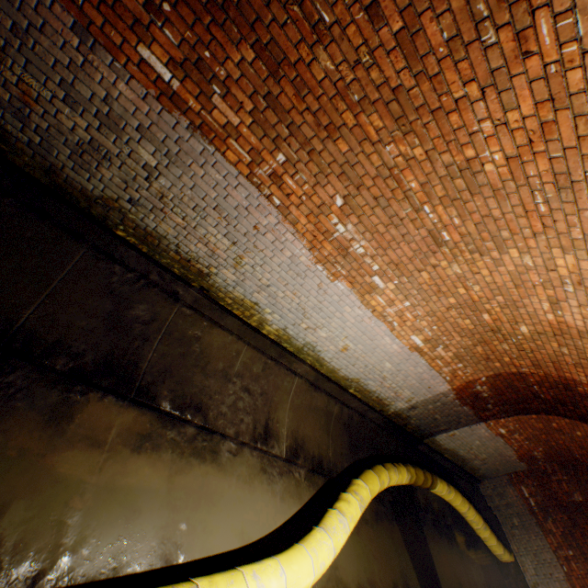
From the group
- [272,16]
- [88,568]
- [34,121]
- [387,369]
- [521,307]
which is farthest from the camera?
[387,369]

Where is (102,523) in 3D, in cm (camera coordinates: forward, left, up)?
(262, 171, -204)

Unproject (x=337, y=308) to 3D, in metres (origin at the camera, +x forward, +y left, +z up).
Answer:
(4.53, -0.67, -0.22)

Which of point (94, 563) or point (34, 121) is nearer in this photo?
point (94, 563)

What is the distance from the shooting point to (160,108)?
2730 mm

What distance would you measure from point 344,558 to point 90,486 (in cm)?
401

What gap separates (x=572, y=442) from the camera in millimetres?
7602

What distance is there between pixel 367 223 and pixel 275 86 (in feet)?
5.62

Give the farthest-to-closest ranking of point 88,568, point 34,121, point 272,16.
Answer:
point 34,121 → point 88,568 → point 272,16

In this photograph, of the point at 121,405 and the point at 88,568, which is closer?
the point at 88,568

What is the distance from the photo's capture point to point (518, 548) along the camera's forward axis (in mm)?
9312

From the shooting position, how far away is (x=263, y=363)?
4.90 metres

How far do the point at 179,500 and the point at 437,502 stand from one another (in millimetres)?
7847

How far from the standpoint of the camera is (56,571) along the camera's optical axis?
2270 millimetres

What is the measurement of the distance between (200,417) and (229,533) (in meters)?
1.33

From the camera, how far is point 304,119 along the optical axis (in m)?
2.75

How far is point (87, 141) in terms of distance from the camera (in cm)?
290

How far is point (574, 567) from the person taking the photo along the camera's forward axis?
8.40 meters

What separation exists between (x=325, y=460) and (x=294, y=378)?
156cm

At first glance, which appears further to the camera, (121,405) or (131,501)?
(121,405)

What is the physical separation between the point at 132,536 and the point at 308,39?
4542mm

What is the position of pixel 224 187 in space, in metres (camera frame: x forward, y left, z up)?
(3.24, 0.76, 1.17)

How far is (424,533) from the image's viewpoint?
6895mm
